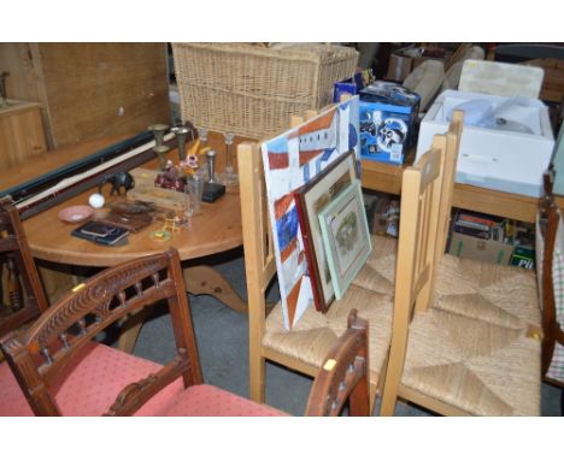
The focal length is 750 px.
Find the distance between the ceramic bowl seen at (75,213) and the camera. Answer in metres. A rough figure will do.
Its depth is about 2.44 metres.
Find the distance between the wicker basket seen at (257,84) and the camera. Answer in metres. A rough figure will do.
Its depth is about 3.00 metres.
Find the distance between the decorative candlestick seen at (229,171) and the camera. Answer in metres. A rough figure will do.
Its depth is about 2.76 metres.
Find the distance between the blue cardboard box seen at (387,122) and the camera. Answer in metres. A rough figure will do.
Its depth is about 2.77 metres.
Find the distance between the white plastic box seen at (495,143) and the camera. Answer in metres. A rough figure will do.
Its depth is about 2.66 metres.
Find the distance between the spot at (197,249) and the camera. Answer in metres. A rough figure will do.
Its depth is about 2.33 metres.
